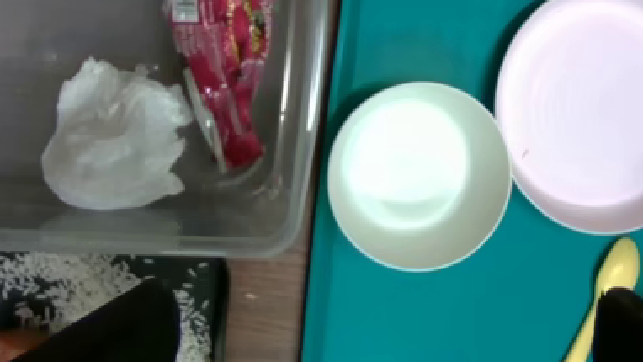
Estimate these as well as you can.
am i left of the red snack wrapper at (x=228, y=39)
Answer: No.
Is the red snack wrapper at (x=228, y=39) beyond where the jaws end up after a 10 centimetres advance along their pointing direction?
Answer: Yes.
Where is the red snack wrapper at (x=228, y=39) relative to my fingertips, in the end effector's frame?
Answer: Left: 10.1 centimetres, down: 3.7 centimetres and forward: 26.1 centimetres.
